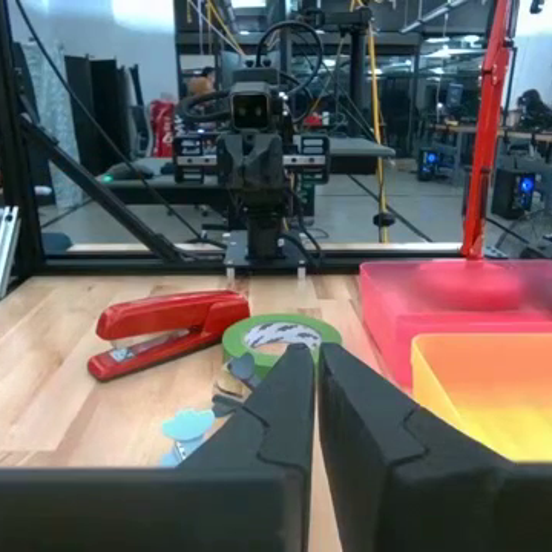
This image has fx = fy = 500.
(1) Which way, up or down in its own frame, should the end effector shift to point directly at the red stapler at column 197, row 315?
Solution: down
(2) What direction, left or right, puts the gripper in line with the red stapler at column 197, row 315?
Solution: left
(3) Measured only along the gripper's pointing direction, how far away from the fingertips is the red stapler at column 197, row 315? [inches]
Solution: 14.9
